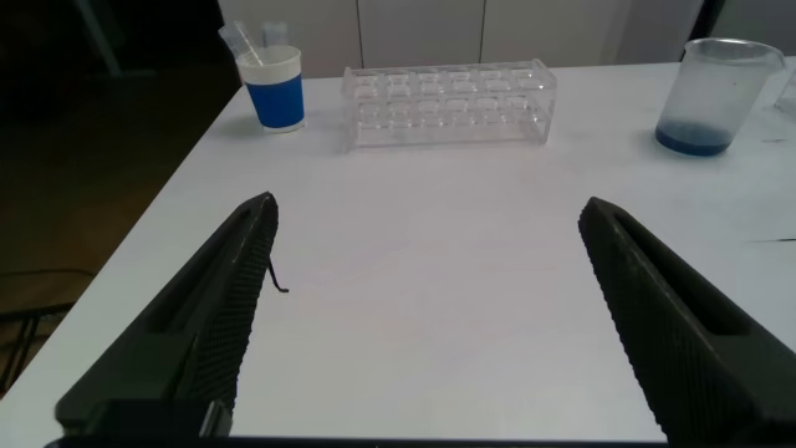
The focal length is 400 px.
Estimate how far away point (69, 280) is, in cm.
143.3
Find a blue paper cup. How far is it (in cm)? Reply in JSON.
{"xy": [271, 80], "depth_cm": 47.6}
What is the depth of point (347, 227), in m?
0.377
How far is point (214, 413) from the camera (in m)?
0.061
